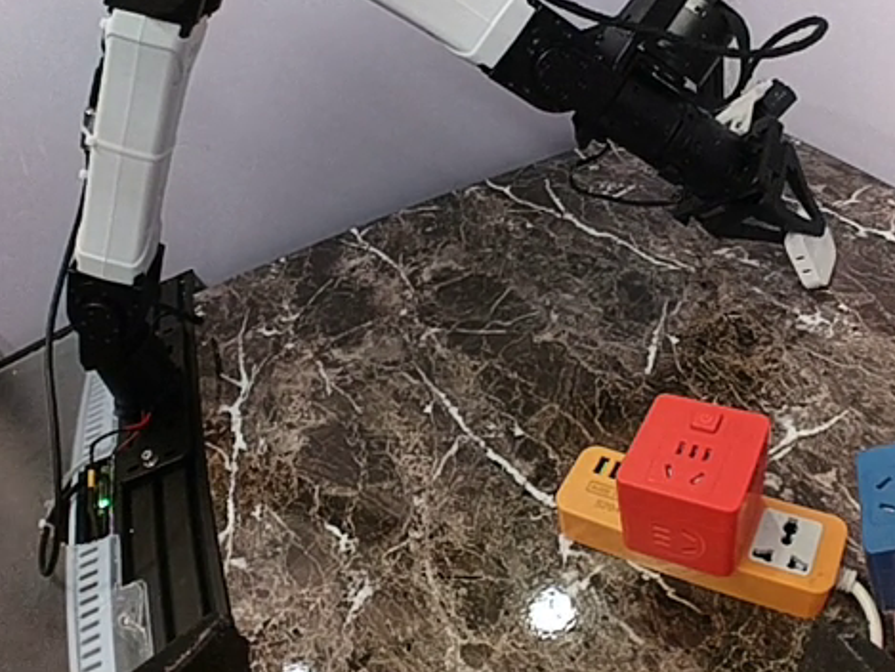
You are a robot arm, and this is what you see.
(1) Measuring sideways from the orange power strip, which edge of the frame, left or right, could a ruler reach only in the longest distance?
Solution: Left.
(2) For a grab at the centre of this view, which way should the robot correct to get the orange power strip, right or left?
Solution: Right.
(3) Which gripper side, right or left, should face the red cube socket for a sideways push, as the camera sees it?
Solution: Right.
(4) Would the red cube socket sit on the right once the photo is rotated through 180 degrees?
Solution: No.
